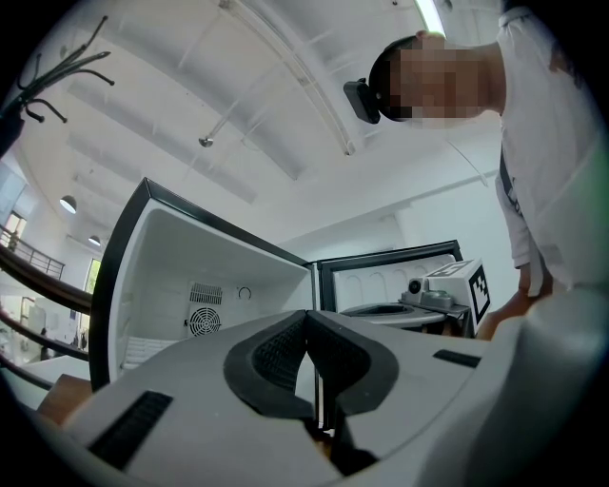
Query: i need the depth for the surface at (414,204)
Use meters. Roughly is fine.
Result: 1.7
Query: How far would I have to move to get from the surface at (352,339) to the surface at (232,127) in a straight line in meters? Roughly is fine.
Result: 3.3
Query: How far is the surface at (427,198) from where the picture was taken in meters? Roughly is fine.
Result: 1.6
Query: For this image, determine the depth of the surface at (232,127). Use meters. Roughly is fine.
Result: 2.1
Query: i need the depth for the surface at (310,120)
Use meters. Roughly is fine.
Result: 2.0
